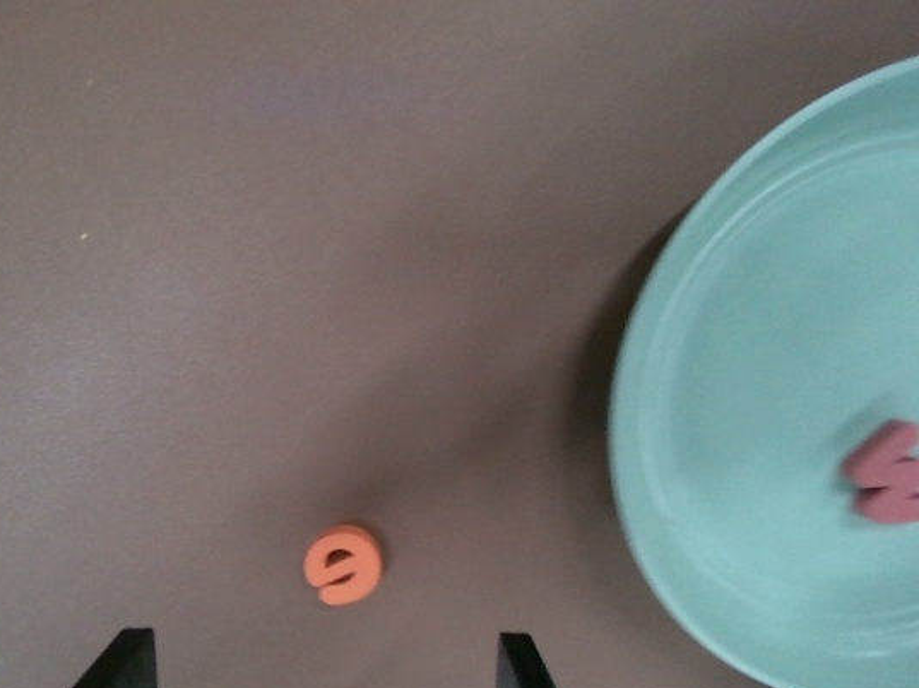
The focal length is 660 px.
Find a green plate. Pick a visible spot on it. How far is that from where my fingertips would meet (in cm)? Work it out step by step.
Where the fingertips would meet: at (332, 654), depth ≈ 16.4 cm
Green plate: at (747, 447), depth ≈ 21.6 cm
Ahead = object depth − fingertip depth = 21.6 − 16.4 = 5.2 cm
Right of the fingertips ≈ 13.3 cm
Down from the fingertips ≈ -4.9 cm
Straight-line distance = √(ahead² + right² + down²) = √(5.2² + 13.3² + (-4.9)²) = 15.1 cm
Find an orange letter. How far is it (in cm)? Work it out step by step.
Position in the image: (343, 562)
Edges: (313, 586), (379, 542)
Size in pixels = √((379 − 313)² + (586 − 542)²) = 79 px
Physical size ≈ 2.7 cm
Depth = focal length × physical size / size in pixels = 660 × 2.7 / 79 = 22.6 cm
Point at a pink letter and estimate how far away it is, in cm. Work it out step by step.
Position in the image: (889, 476)
Edges: (879, 428), (879, 522)
Size in pixels = 522 − 428 = 94 px
Physical size ≈ 3.2 cm
Depth = focal length × physical size / size in pixels = 660 × 3.2 / 94 = 22.5 cm
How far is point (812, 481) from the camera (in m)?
0.22
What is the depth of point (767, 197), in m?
0.20
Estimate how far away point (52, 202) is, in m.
0.21
